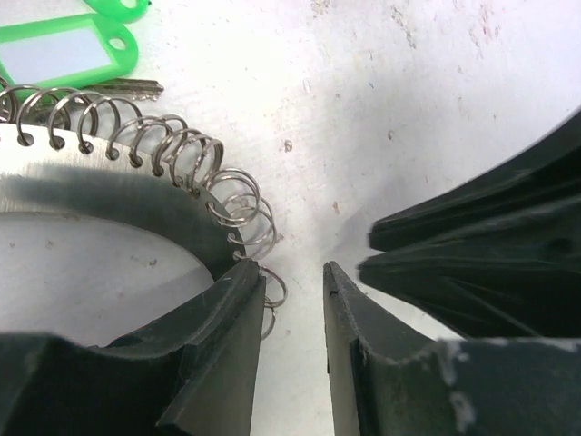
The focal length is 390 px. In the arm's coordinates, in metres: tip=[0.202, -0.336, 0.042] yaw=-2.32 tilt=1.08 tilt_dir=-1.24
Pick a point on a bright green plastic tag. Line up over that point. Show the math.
Bright green plastic tag: pixel (74, 52)
Going straight down, the gripper lands at: (245, 261)
Offset right in the picture ≈ -0.068 m
Offset up in the picture ≈ 0.073 m
Picture right, in the arm's axes = (cos(yaw), sin(yaw)) = (cos(-2.32), sin(-2.32)) = (-0.681, -0.732)
Picture up, in the arm's axes = (-sin(yaw), cos(yaw)) = (0.732, -0.681)
Move = offset right · picture right + offset up · picture up = -0.068 · (-0.681, -0.732) + 0.073 · (0.732, -0.681) = (0.100, 0.000) m
Goal = tip + move = (0.202, -0.336) + (0.100, 0.000) = (0.302, -0.336) m
Distance to move = √(0.100² + 0.000²) = 0.100 m
Lined up before moving (within 0.02 m)? 0.100 ≥ 0.02, so no
